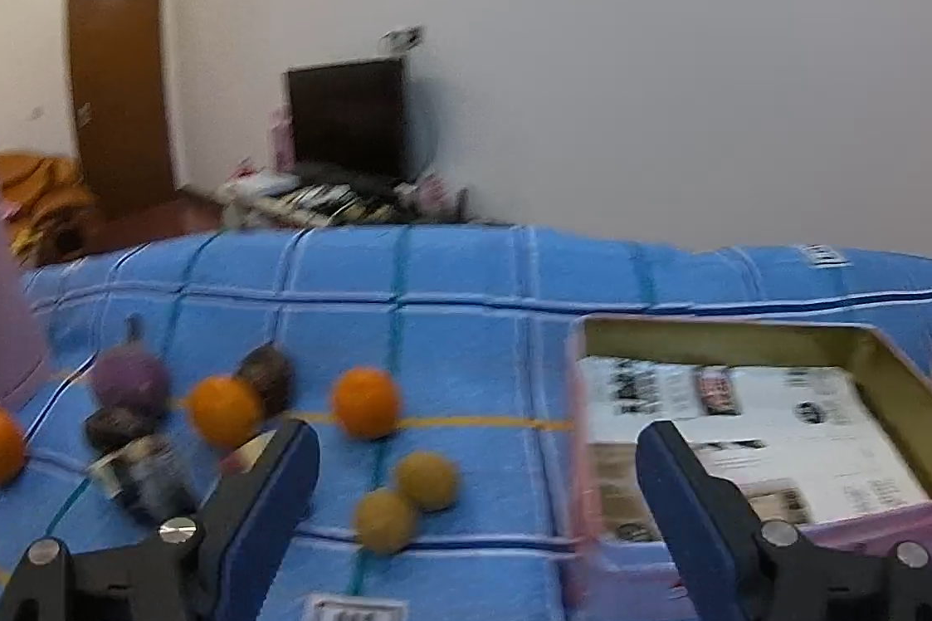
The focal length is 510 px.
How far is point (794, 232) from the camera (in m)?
1.058
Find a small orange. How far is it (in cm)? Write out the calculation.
Location: (365, 399)
Opposite edges: (366, 367), (366, 439)
Span in the image = 439 - 367 = 72 px
Actual span: about 3.6 cm
Distance = focal length * actual span / span in the image = 510 * 3.6 / 72 = 25.5 cm
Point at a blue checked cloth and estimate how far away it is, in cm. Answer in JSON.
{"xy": [470, 313], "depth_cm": 30.8}
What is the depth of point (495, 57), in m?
1.475
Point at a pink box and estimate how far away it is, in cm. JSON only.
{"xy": [614, 579], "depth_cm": 13.8}
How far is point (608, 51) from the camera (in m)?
1.228
